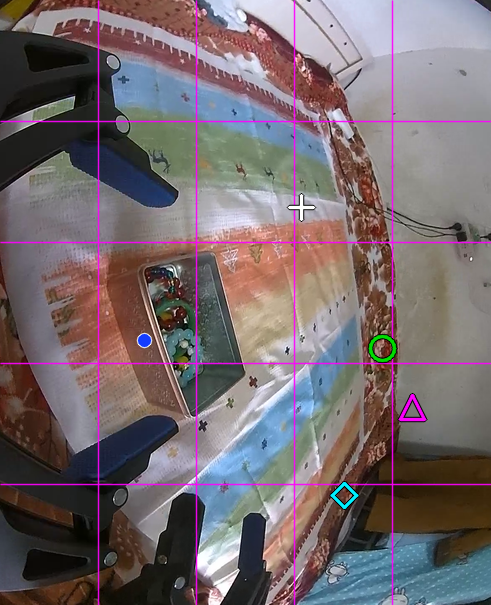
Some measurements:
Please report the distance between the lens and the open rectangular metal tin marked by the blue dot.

0.208 m

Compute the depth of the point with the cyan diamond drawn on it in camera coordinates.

0.798 m

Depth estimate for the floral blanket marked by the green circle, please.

0.981 m

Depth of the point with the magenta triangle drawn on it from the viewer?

1.070 m

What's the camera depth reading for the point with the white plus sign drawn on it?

0.555 m

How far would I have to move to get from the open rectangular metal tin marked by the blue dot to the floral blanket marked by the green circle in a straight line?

1.037 m

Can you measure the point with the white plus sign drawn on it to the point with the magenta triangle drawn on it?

1.189 m

